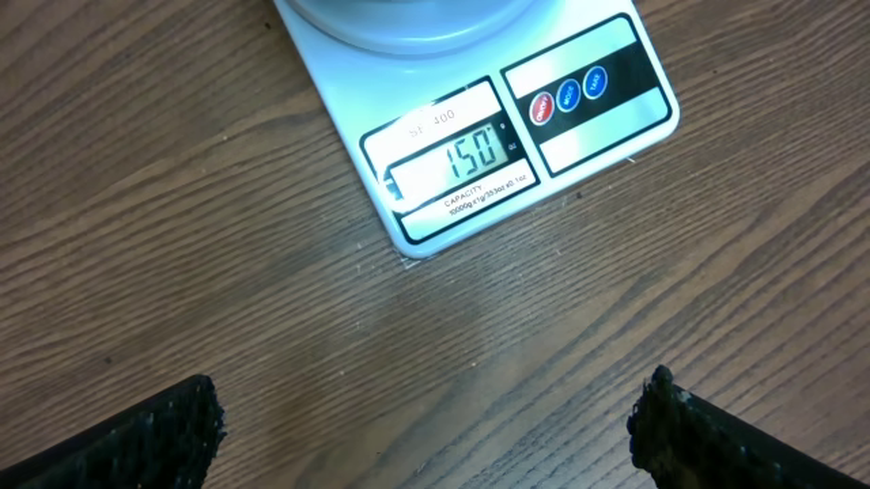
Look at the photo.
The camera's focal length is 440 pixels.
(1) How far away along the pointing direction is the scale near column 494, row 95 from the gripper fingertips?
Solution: It's 144 millimetres.
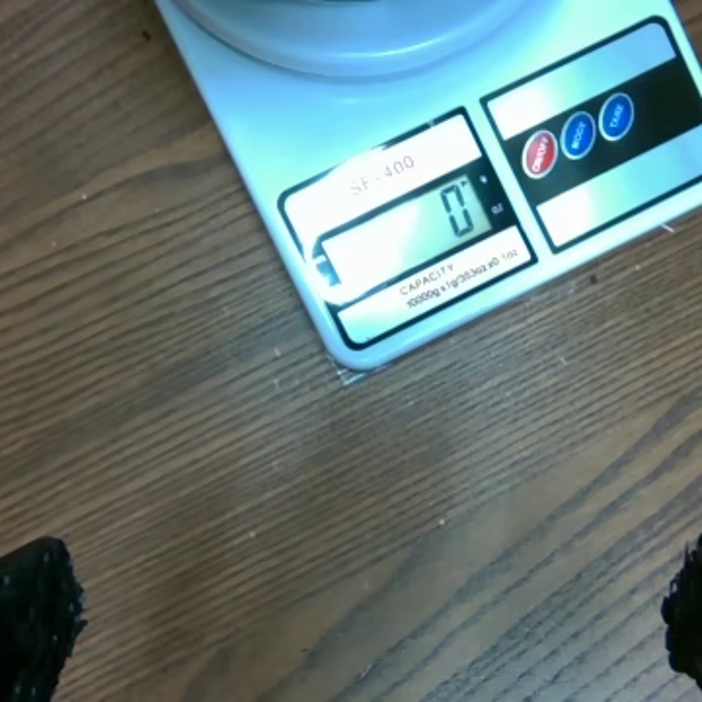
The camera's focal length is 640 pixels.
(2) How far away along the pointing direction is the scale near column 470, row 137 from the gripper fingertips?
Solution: It's 143 millimetres.
